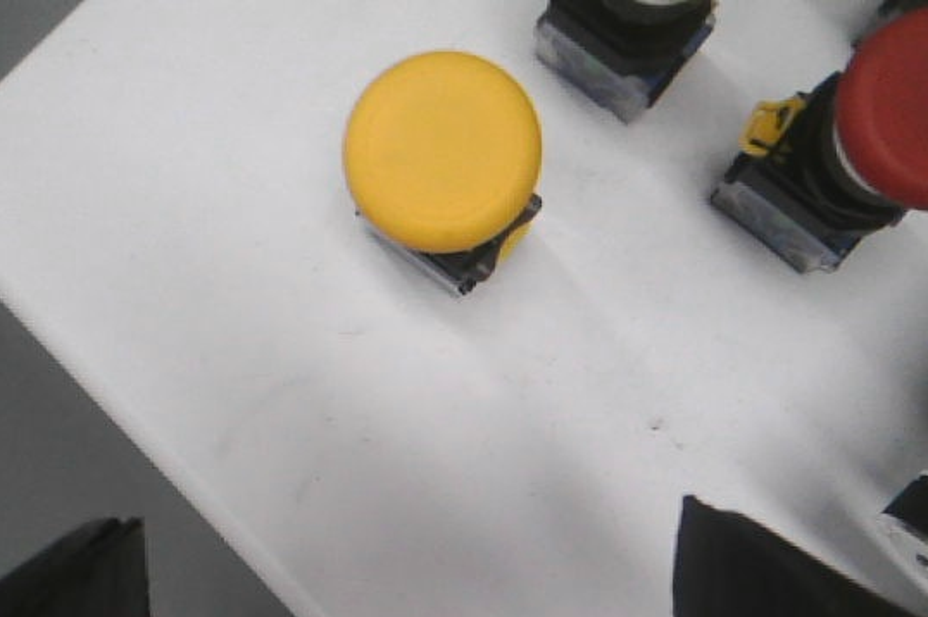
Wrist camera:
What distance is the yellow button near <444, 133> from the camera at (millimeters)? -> 160mm
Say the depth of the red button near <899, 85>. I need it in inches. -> 6in
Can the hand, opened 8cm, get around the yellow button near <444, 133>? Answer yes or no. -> Yes
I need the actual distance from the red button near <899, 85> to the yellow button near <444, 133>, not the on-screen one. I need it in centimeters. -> 8cm
